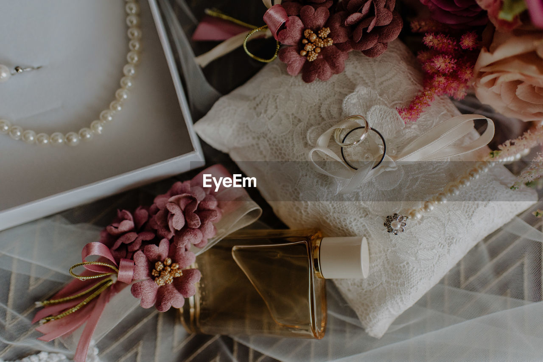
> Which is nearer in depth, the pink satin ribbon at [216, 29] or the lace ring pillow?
The lace ring pillow.
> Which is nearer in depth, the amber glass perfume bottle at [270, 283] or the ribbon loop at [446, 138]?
The ribbon loop.
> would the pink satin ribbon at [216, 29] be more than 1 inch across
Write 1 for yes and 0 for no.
0
